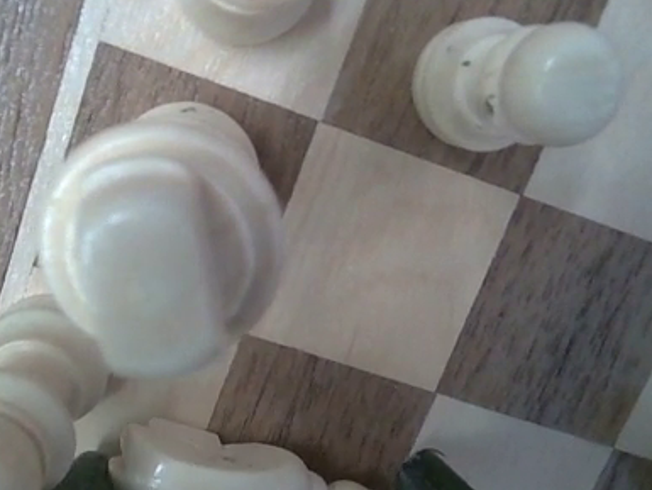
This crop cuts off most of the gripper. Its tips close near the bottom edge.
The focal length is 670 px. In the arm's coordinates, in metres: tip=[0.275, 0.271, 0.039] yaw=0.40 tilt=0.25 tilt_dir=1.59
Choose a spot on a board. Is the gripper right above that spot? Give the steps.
Board: at (563, 319)
Where the gripper would land: (257, 486)
Error right in the picture ≈ 0.044 m
Error up in the picture ≈ 0.024 m
Picture right, in the arm's axes = (cos(yaw), sin(yaw)) = (cos(0.40), sin(0.40)) = (0.921, 0.389)
Picture up, in the arm's axes = (-sin(yaw), cos(yaw)) = (-0.389, 0.921)
Move = error right × picture right + error up × picture up = 0.044 × (0.921, 0.389) + 0.024 × (-0.389, 0.921) = (0.031, 0.039) m
Target = tip + move = (0.275, 0.271) + (0.031, 0.039) = (0.306, 0.310) m
Distance to move = √(0.031² + 0.039²) = 0.050 m
Lined up (within 0.02 m)? 0.050 ≥ 0.02, so no
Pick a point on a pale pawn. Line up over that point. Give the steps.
Pale pawn: at (498, 83)
Where the gripper would land: (257, 486)
Error right in the picture ≈ 0.022 m
Error up in the picture ≈ 0.056 m
Picture right, in the arm's axes = (cos(yaw), sin(yaw)) = (cos(0.40), sin(0.40)) = (0.921, 0.389)
Picture up, in the arm's axes = (-sin(yaw), cos(yaw)) = (-0.389, 0.921)
Move = error right × picture right + error up × picture up = 0.022 × (0.921, 0.389) + 0.056 × (-0.389, 0.921) = (-0.002, 0.060) m
Target = tip + move = (0.275, 0.271) + (-0.002, 0.060) = (0.273, 0.331) m
Distance to move = √((-0.002)² + 0.060²) = 0.060 m
Lined up to begin with (within 0.02 m)? 0.060 ≥ 0.02, so no
